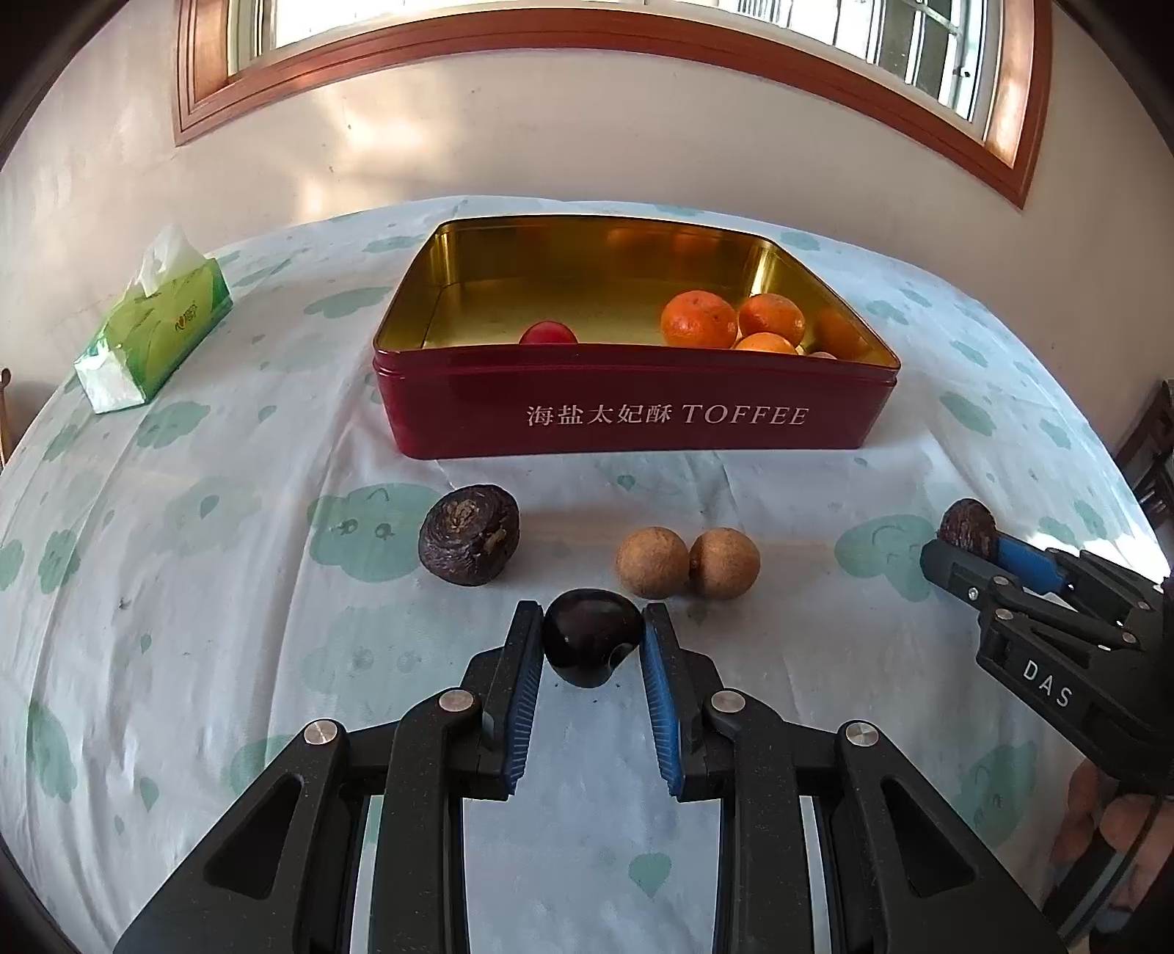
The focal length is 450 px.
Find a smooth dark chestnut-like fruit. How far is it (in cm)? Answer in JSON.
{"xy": [590, 635], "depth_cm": 10.9}
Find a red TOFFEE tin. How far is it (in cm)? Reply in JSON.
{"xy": [638, 411], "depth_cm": 17.3}
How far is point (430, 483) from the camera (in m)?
0.17
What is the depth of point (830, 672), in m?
0.13
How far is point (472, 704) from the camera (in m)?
0.07
